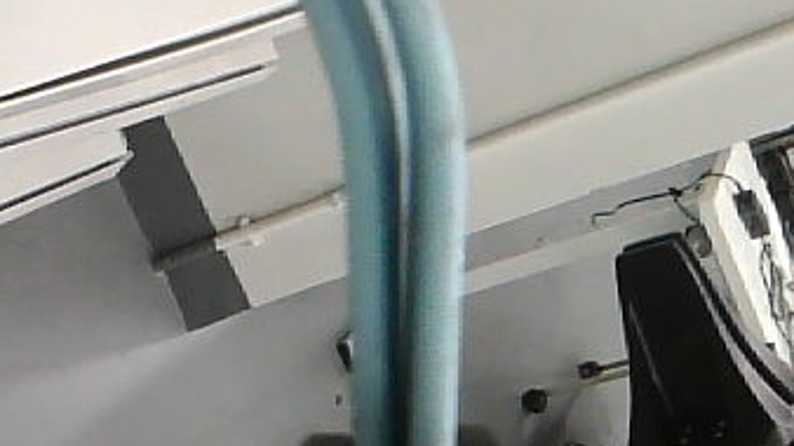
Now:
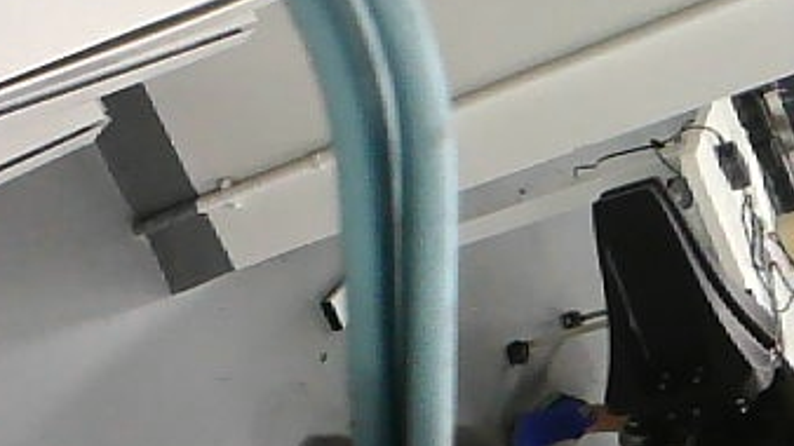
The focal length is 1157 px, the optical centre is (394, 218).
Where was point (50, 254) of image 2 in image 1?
[69, 287]
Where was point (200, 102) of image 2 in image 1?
[221, 138]
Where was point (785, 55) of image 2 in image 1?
out of view
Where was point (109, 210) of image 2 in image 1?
[129, 246]
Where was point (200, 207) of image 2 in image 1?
[219, 245]
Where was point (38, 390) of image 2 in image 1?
[53, 422]
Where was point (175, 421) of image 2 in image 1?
out of view
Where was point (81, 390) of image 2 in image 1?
[95, 423]
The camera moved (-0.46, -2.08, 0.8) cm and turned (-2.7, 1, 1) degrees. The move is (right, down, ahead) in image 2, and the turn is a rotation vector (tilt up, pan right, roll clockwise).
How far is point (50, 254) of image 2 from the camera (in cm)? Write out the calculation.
Match in image 1: (69, 287)
Lens distortion: small
With the camera's turn undone = (69, 287) rotated by (2.7, -1, -1) degrees = (48, 238)
Shift in y = 238 − 254 = -16 px
Pixels from centre = 238 − 218 = 20 px
Depth = (focal length × move down − pixels from centre × move ahead) / shift = (1157 × (-2.08) − 20 × 0.8) / (-16) = (-2406.56 − 16) / (-16) = -2422.56 / (-16) = 151.4 cm
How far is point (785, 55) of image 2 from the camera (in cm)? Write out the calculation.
Match in image 1: out of view, so can't triangulate
Estimated depth ≈ 128.5 cm
